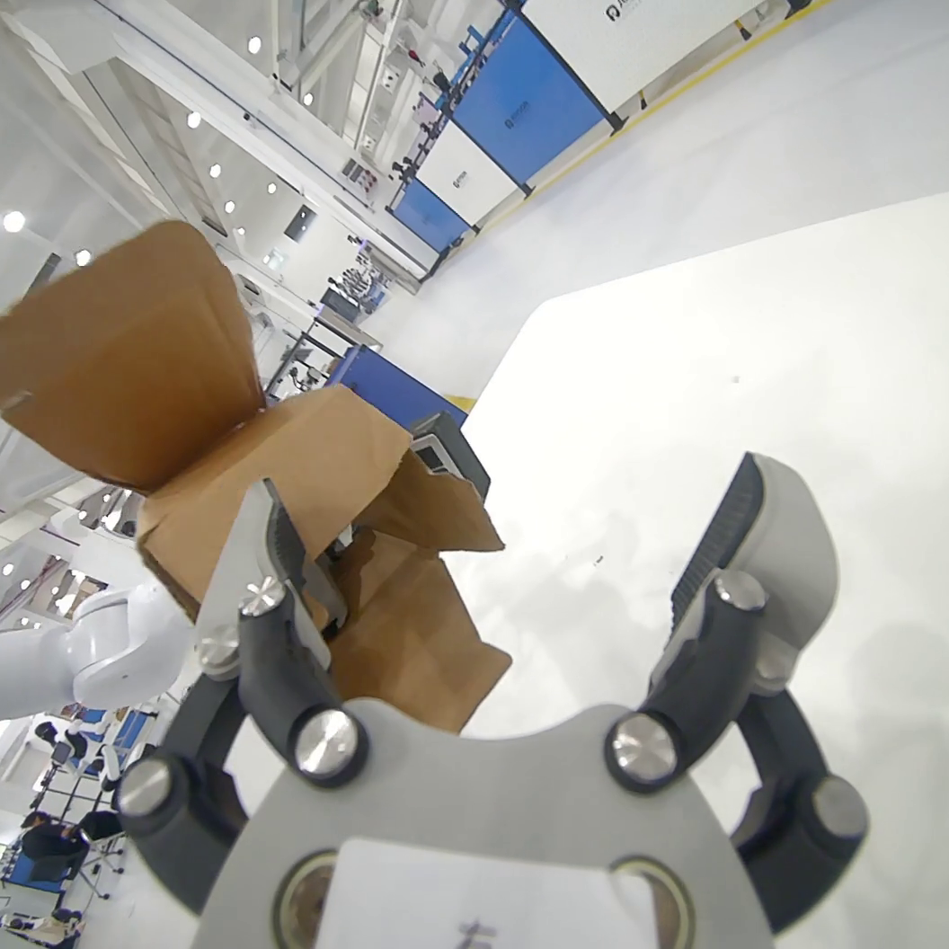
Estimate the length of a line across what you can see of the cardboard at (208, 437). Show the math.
Physical size ≈ 18.8 cm
Opposite edges: (45, 286), (486, 694)
Size in the image = √((486 - 45)² + (694 - 286)²) = 601 px
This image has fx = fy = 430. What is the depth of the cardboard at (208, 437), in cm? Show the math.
Distance from the camera = focal length × physical size / size in the image = 430 × 18.8 / 601 = 13.5 cm
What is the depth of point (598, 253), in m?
2.341
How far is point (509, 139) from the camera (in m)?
3.797
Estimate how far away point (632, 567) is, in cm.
37.1
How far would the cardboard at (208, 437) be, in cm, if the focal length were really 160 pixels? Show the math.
Distance from the camera = focal length × physical size / size in the image = 160 × 18.8 / 601 = 5.0 cm
